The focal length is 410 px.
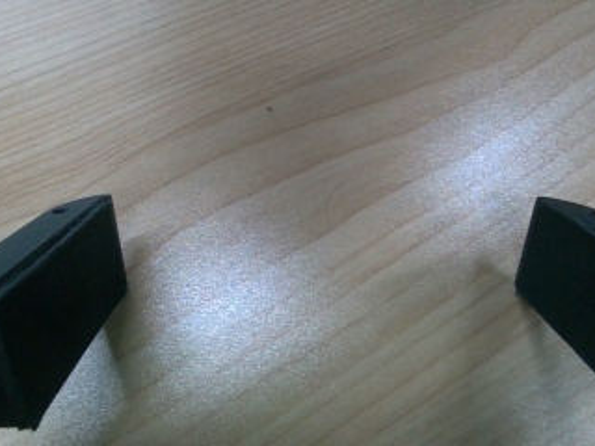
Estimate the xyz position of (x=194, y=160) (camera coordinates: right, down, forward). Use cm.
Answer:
(-2.8, -1.7, 10.8)

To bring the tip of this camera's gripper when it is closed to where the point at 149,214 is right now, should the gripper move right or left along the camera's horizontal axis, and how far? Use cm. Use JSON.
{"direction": "left", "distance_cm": 4.2}

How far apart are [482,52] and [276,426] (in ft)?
0.399

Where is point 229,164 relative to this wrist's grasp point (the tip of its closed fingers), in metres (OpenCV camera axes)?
(-0.023, -0.011, 0.000)

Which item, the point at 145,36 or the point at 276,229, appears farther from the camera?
the point at 145,36

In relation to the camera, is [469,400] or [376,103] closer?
[469,400]

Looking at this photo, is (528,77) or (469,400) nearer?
(469,400)

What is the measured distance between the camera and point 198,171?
10.7cm

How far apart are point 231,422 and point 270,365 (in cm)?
1.4

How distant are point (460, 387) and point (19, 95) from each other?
0.139 meters

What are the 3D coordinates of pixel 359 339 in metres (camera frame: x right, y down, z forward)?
(0.014, 0.026, 0.092)

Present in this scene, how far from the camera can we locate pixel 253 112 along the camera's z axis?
11.4cm

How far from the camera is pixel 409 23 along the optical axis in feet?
0.425

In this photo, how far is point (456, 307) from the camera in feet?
0.312

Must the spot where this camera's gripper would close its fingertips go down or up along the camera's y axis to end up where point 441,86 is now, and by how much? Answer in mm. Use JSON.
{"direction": "up", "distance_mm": 36}

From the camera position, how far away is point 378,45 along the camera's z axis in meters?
0.125

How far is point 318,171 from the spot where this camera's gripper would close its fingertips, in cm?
0.9

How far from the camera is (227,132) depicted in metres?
0.112

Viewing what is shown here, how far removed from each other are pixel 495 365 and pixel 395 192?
47mm

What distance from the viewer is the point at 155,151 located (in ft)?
0.357

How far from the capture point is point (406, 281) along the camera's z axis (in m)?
0.097

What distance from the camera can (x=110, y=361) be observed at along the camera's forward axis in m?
0.088

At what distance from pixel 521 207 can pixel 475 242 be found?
0.057ft

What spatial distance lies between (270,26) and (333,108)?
0.037m

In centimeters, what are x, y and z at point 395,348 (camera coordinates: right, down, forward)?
(2.2, 2.8, 9.1)
